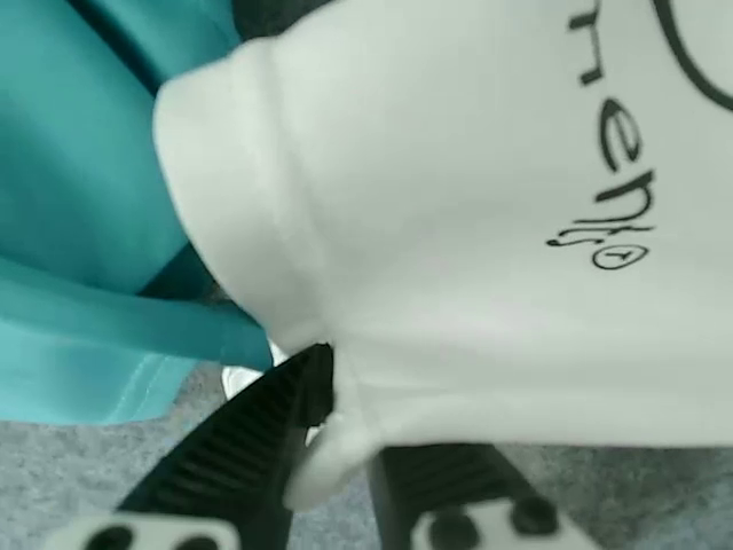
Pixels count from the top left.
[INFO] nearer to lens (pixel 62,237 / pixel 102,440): Pixel 62,237
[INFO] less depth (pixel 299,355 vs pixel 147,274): Pixel 147,274
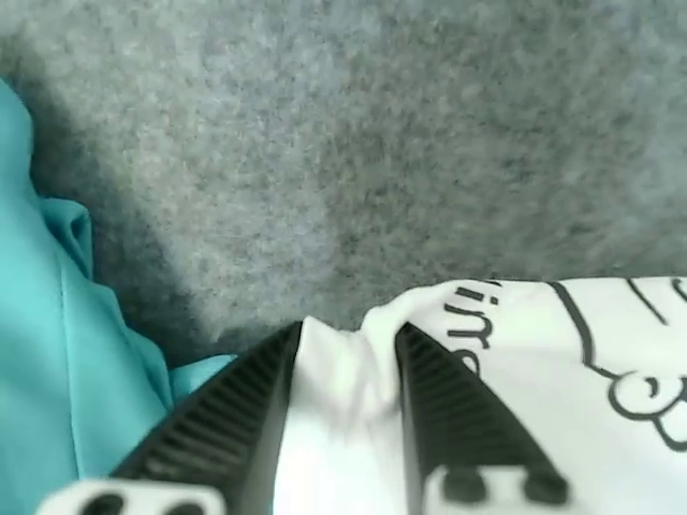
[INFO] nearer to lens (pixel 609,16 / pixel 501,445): Pixel 501,445
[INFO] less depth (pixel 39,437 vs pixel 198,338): Pixel 39,437
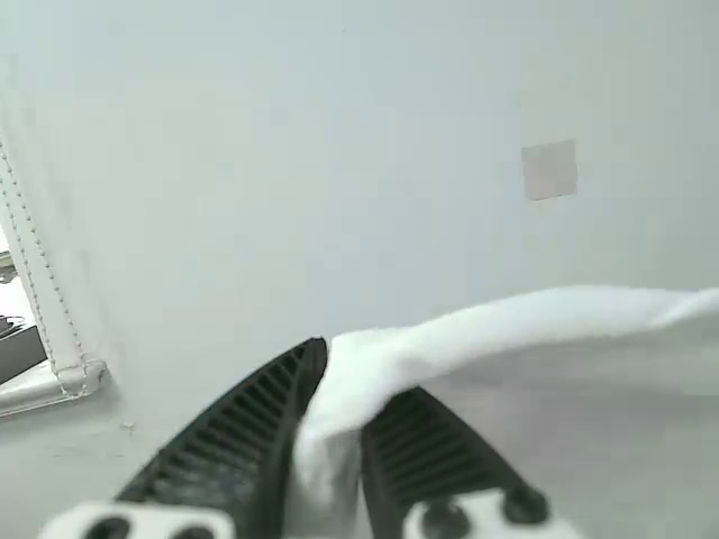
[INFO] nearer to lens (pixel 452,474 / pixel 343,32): Pixel 452,474
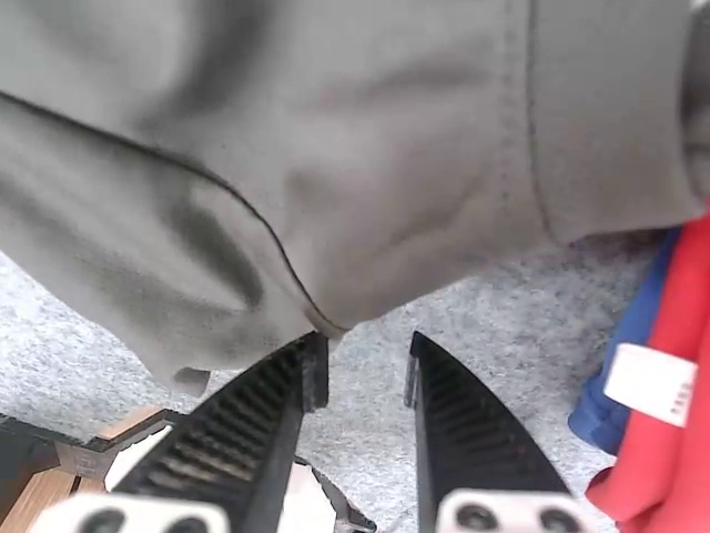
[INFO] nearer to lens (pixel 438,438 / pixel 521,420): Pixel 438,438
